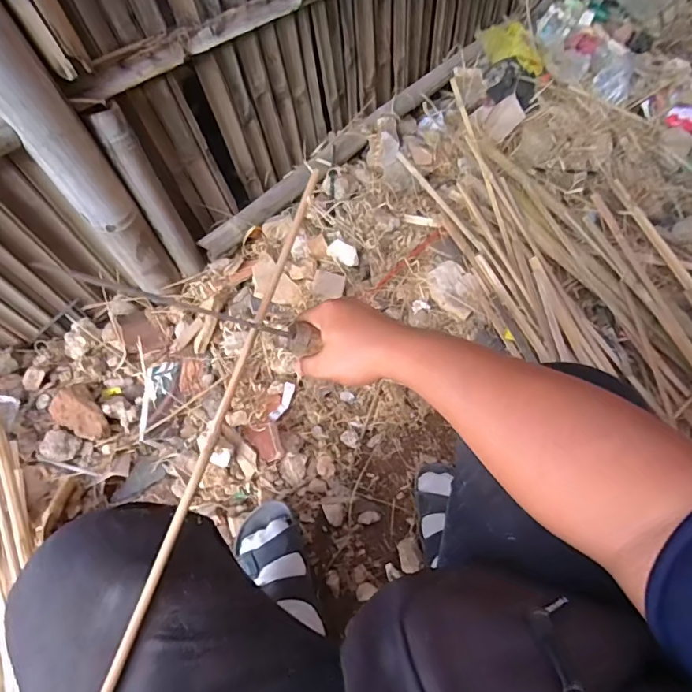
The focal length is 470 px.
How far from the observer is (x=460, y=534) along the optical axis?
16.55 inches

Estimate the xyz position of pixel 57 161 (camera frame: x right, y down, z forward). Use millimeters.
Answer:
(-374, -239, 609)

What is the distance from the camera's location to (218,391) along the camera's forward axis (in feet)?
2.67

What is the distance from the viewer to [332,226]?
93.4 cm

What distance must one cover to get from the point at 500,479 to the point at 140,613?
28.6 centimetres

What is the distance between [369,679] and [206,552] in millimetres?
189

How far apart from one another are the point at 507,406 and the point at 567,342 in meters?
0.53

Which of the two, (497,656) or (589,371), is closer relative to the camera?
(497,656)

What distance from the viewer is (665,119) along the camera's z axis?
1.03 metres

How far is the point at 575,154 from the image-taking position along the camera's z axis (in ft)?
3.41

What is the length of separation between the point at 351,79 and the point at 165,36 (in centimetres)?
40.5

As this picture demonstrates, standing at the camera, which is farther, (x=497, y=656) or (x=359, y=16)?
(x=359, y=16)

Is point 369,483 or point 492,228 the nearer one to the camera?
point 369,483

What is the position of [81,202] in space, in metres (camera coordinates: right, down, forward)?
(-0.378, -0.205, 0.672)

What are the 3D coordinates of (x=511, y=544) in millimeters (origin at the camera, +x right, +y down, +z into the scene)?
(132, 157, 374)

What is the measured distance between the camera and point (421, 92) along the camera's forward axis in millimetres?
1054

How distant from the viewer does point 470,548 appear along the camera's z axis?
40.4cm

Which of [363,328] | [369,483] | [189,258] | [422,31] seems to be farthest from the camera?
[422,31]

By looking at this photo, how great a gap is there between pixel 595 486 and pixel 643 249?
75.3cm

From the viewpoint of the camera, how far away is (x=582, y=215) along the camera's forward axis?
0.94m

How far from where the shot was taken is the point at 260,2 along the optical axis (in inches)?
27.90

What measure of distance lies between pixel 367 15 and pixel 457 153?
32.3 cm

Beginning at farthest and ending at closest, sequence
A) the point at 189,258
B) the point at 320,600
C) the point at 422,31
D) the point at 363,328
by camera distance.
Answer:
the point at 422,31
the point at 189,258
the point at 320,600
the point at 363,328
